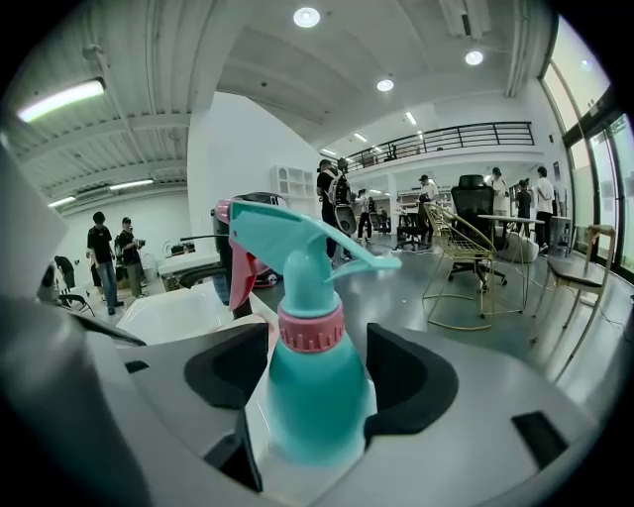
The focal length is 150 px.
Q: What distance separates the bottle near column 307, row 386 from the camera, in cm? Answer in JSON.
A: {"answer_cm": 5.5}
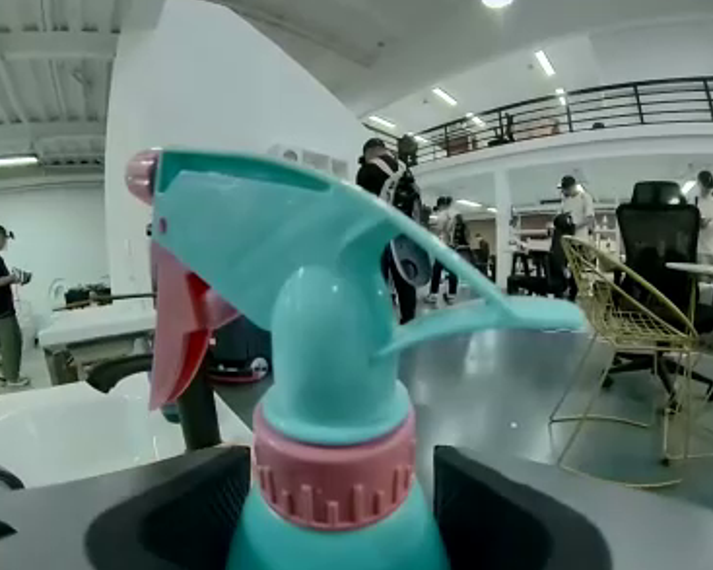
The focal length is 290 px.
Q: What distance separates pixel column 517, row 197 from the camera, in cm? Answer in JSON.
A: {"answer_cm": 465.5}
